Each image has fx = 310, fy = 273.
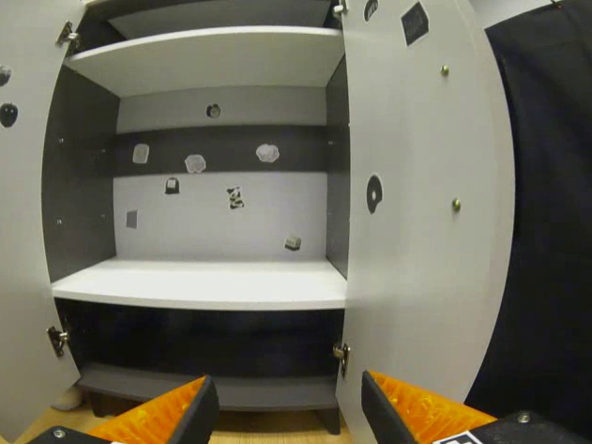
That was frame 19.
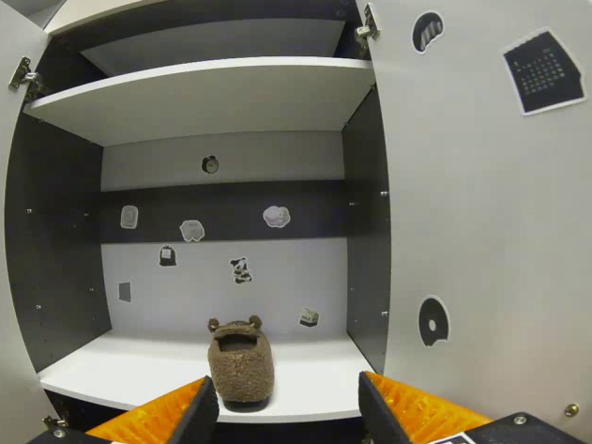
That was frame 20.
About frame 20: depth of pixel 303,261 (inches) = 21.7
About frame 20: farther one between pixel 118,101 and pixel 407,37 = pixel 118,101
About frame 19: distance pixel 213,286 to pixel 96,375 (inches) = 12.1
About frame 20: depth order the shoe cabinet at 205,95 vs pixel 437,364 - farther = shoe cabinet at 205,95
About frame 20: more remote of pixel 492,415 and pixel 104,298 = pixel 104,298
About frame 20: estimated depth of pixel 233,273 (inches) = 21.3
